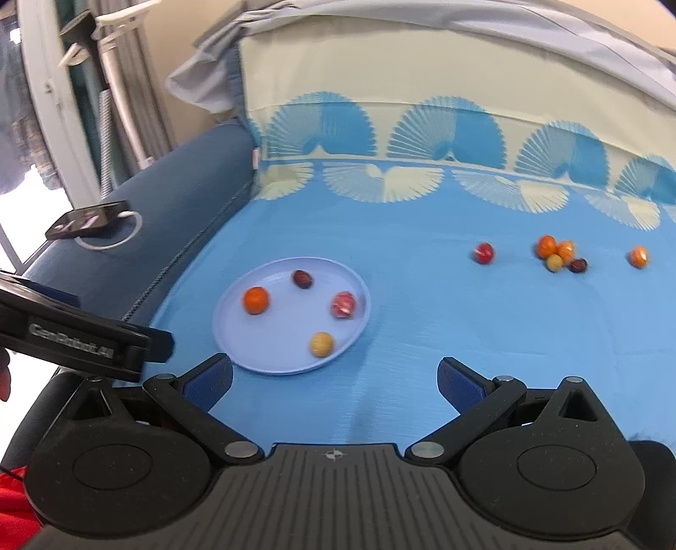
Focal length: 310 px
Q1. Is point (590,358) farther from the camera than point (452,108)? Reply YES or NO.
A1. NO

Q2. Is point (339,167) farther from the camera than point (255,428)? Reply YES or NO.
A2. YES

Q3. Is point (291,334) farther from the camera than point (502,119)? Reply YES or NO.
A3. NO

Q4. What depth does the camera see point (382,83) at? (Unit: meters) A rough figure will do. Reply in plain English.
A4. It's about 0.58 m away.

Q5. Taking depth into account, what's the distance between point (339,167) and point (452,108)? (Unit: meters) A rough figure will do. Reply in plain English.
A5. Around 0.29 m, point to point.

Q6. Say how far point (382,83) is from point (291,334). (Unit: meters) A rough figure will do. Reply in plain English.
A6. Roughly 0.55 m in a straight line.

